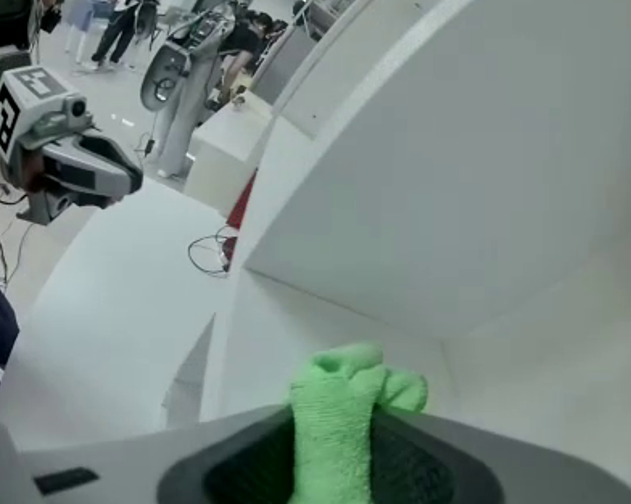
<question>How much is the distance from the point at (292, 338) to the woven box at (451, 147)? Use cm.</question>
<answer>There isn't a woven box in this view.</answer>
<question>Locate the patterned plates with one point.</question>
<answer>I can't find the patterned plates in this picture.</answer>
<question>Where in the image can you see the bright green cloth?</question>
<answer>(334, 462)</answer>
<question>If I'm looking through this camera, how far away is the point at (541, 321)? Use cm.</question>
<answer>Roughly 17.1 centimetres.</answer>
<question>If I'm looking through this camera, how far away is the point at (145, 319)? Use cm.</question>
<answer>Roughly 53.9 centimetres.</answer>
